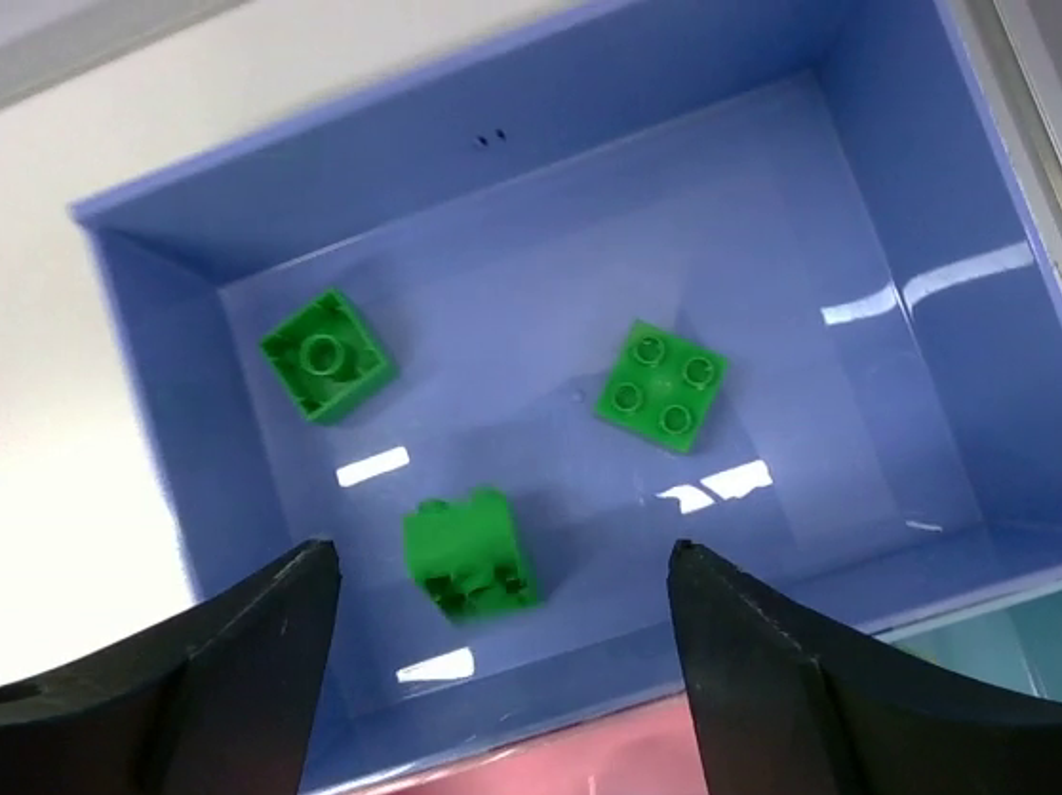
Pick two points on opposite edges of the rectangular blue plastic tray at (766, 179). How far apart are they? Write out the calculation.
True size ≈ 22.3 cm
Edges: (171, 501), (1026, 226)
Apparent size = √((1026 - 171)² + (501 - 226)²) = 898 px
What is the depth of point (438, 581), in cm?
22.2
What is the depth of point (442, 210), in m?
0.256
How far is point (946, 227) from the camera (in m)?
0.204
